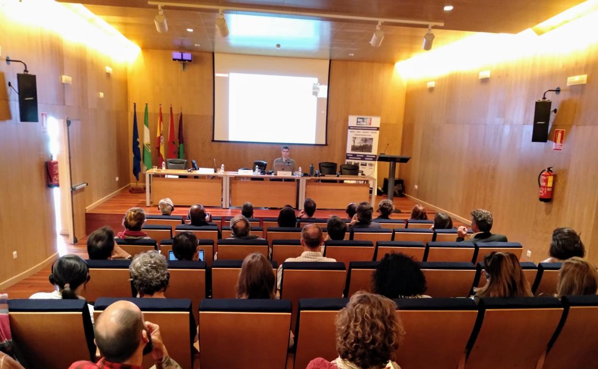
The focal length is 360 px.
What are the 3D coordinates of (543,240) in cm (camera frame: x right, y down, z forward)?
(359, 83, 530)

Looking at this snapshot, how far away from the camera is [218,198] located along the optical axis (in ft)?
24.9

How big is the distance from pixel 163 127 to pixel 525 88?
8270 millimetres

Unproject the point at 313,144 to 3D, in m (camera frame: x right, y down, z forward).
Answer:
(0.40, -1.13, 10.28)

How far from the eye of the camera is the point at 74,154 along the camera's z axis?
619cm

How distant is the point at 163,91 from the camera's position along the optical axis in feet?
31.6

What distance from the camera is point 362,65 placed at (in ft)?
33.0

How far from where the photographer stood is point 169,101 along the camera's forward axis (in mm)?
9695

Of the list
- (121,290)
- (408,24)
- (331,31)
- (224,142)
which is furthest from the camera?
(224,142)

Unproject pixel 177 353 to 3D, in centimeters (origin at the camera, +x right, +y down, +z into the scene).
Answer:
(-69, 95, 203)

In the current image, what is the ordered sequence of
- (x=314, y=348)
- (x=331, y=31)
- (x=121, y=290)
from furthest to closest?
(x=331, y=31), (x=121, y=290), (x=314, y=348)

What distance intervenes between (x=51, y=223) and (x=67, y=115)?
183cm

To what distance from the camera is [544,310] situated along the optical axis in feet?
6.75

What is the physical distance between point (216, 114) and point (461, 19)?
21.7 feet

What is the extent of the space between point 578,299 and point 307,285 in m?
1.69

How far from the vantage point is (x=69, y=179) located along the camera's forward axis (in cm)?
596

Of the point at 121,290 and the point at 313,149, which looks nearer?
the point at 121,290

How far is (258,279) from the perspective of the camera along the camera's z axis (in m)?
2.23

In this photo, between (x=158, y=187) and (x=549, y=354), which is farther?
(x=158, y=187)

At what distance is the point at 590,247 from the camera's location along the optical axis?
4477mm

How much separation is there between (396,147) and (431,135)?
6.46 ft

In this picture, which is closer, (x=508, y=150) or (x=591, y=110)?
(x=591, y=110)

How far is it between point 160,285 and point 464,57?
745 centimetres
